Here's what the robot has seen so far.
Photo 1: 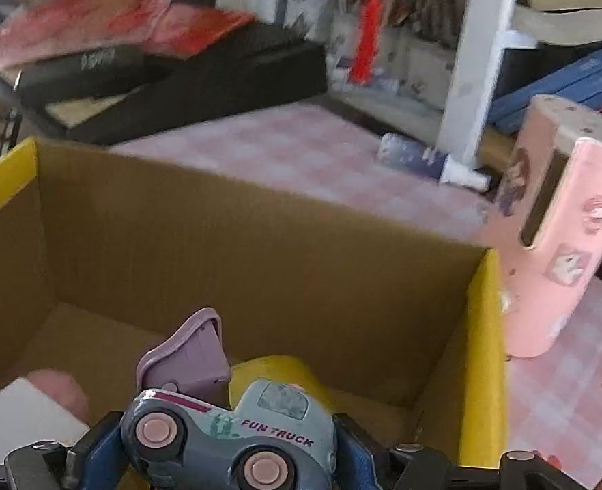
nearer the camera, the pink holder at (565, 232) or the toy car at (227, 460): the toy car
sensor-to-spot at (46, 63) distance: 54.2 cm
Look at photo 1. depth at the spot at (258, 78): 59.3 cm
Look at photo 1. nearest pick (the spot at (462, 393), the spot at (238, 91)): the spot at (462, 393)
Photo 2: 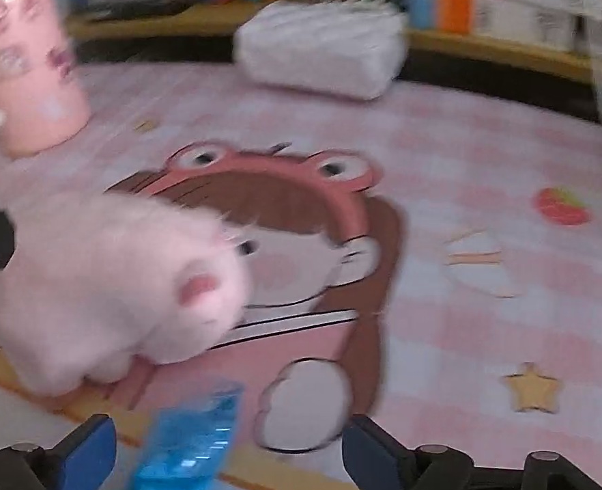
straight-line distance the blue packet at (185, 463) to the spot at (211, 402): 2.5 cm
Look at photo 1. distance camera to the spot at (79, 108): 52.1 cm
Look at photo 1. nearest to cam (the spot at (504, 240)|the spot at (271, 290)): the spot at (271, 290)
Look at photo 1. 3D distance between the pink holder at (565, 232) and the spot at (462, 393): 14.2 cm
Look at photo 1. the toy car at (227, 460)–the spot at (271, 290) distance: 14.6 cm
